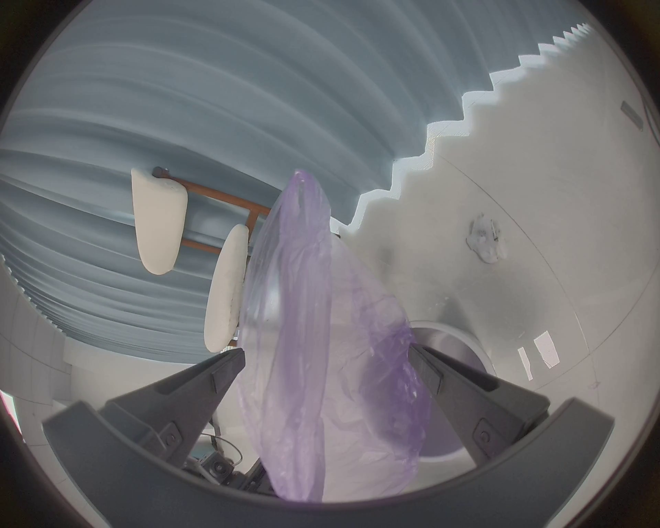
please estimate depth for point (414, 287) -> Approx. 49.9cm
which is deeper point (426, 210) or point (230, 208) -> Point (230, 208)
Which has the lower depth value, point (349, 116) or point (395, 166)? -> Point (349, 116)
Calculate the distance from point (414, 287) to point (426, 210). -> Approx. 24.8cm
Compare the depth of point (422, 150) and point (244, 141). Which is farther? -> Point (422, 150)
Estimate how far point (230, 208) lies from point (349, 116) in the physical scene. -> Approx. 55.5cm
distance point (422, 150) and point (244, 141) -> Approx. 56.1cm
